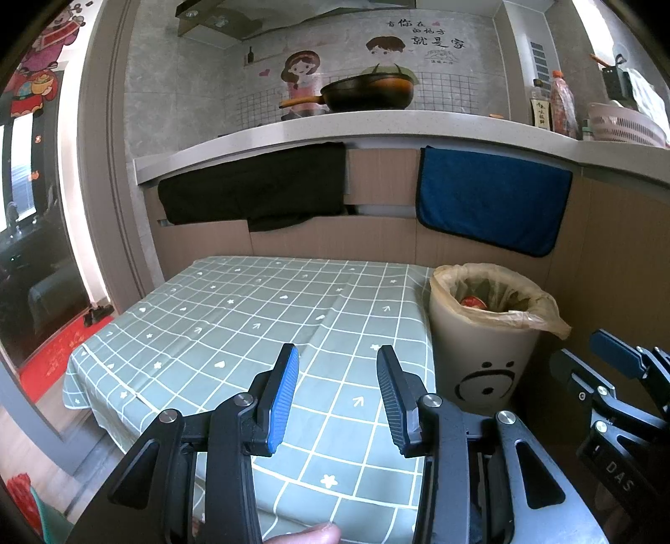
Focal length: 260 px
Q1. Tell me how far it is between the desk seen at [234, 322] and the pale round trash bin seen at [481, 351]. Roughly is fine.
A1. approx. 0.40 meters

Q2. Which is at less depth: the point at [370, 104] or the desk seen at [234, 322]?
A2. the desk seen at [234, 322]

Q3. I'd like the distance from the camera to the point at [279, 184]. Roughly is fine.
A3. approx. 0.58 meters

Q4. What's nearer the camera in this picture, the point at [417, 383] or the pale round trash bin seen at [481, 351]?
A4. the point at [417, 383]

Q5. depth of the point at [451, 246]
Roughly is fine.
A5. approx. 0.54 meters

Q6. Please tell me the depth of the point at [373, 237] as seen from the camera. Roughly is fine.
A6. approx. 0.59 meters

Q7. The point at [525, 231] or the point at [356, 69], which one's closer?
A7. the point at [525, 231]

